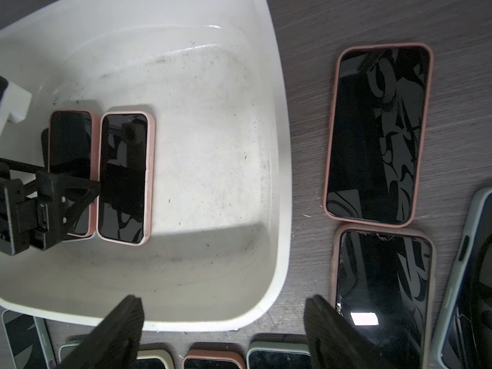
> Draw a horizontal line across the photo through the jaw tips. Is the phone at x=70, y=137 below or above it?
above
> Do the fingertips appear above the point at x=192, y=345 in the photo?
yes
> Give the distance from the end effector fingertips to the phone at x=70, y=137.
304 millimetres
